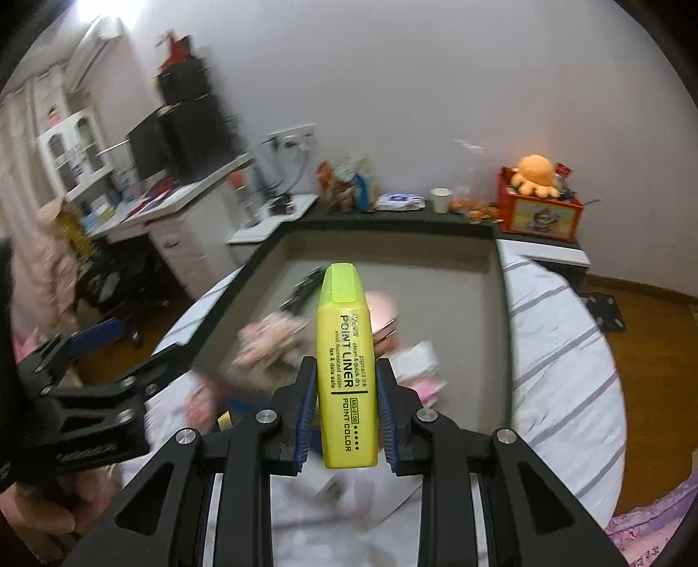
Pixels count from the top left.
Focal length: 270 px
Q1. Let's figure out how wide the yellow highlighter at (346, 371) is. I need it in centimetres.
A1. 2.5 centimetres

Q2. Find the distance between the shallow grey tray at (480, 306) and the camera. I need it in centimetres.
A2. 26.1 centimetres

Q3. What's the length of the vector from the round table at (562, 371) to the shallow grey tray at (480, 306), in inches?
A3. 4.5 inches

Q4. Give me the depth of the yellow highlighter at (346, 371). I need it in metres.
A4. 0.108 metres

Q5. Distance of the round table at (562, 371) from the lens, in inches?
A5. 7.3 inches

